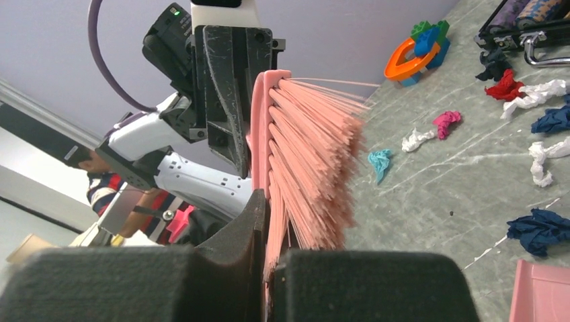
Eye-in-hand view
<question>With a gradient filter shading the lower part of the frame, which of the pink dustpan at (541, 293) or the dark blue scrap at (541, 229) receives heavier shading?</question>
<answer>the pink dustpan</answer>
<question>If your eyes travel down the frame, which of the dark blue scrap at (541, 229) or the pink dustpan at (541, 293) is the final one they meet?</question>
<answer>the pink dustpan</answer>
